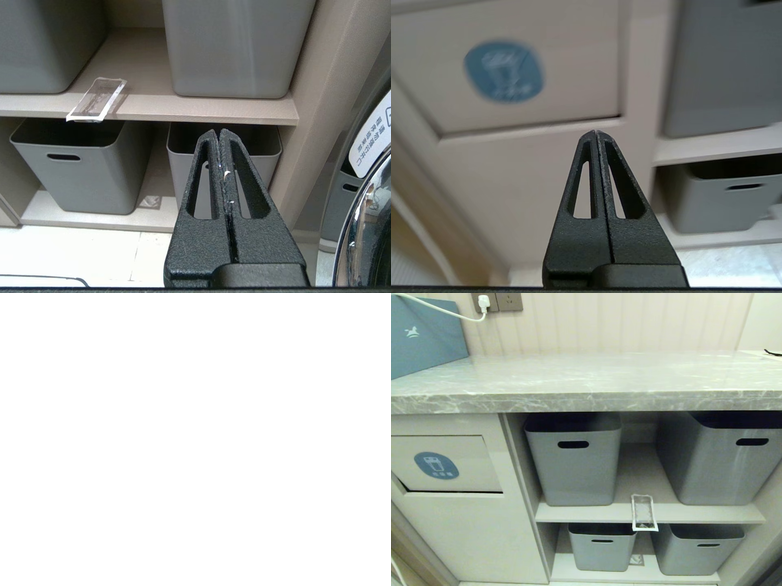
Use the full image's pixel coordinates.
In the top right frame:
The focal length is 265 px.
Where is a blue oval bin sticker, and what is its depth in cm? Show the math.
Pixel: (503, 71)
Opposite edges: (491, 41), (518, 102)
Apparent size = √((518 − 491)² + (102 − 41)²) = 67 px
True size ≈ 9.2 cm
Distance = focal length × true size ÷ apparent size = 265 × 9.2 ÷ 67 = 36.4 cm
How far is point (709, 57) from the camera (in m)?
0.39
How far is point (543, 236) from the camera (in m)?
0.67
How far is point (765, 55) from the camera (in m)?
0.39
